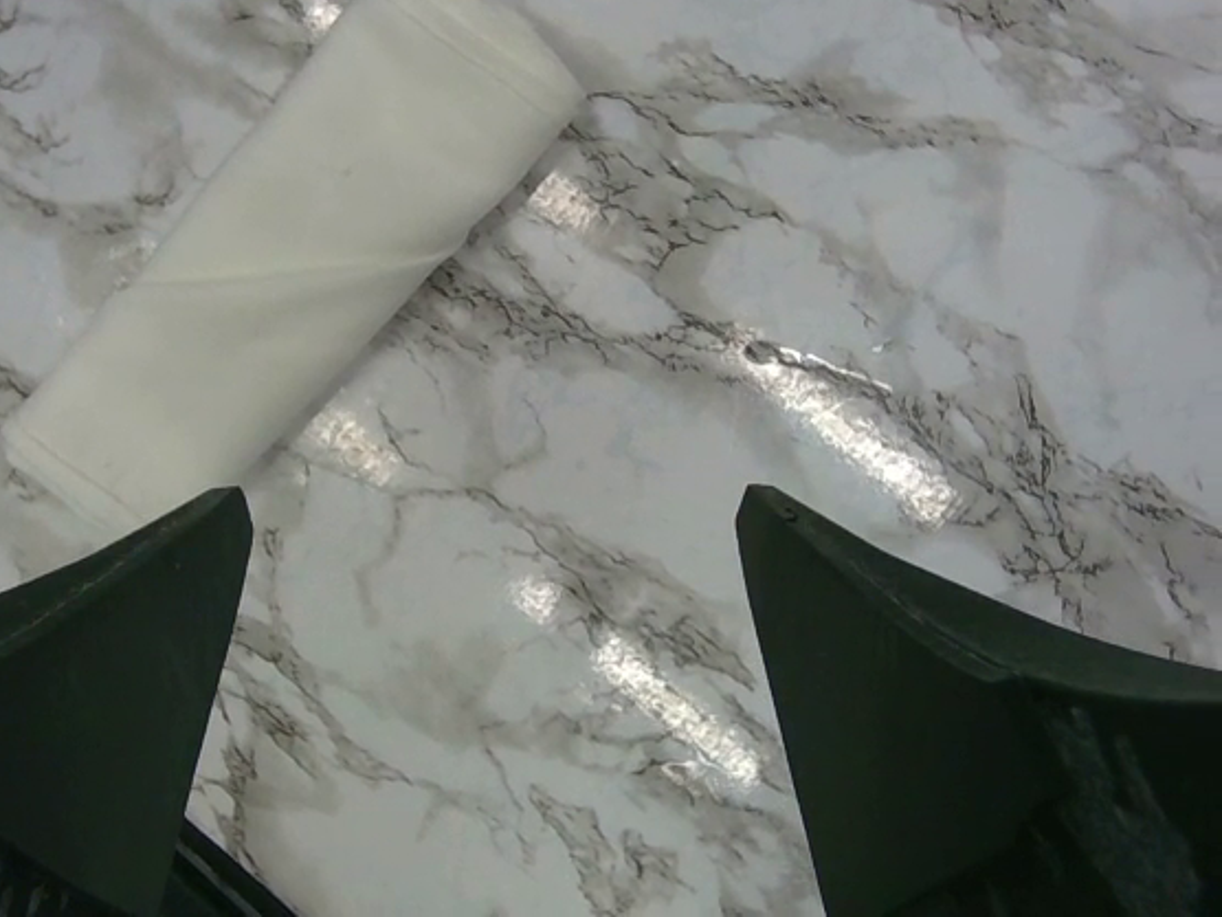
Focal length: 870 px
The width of the napkin at (427, 102) is 8.5 centimetres.
The true length of the napkin at (427, 102), not its pixel size, is 25.4 centimetres.
